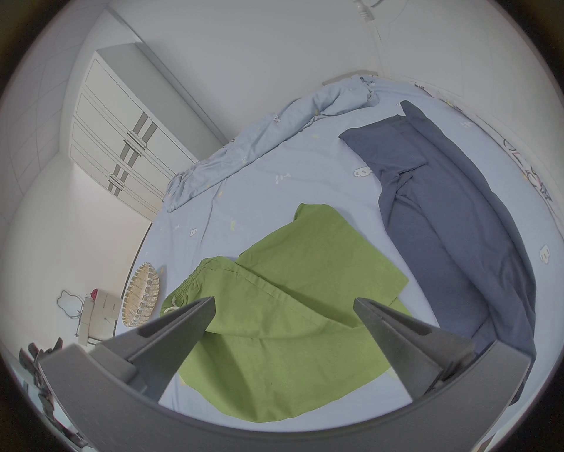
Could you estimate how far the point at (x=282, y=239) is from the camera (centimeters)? ~27cm
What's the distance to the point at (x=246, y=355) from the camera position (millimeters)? ~209mm
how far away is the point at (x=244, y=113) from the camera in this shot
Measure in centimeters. ~127cm
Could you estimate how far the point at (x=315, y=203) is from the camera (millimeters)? ~323mm
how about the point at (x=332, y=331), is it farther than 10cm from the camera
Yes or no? yes
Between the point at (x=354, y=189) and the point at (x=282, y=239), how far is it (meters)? ~0.18m
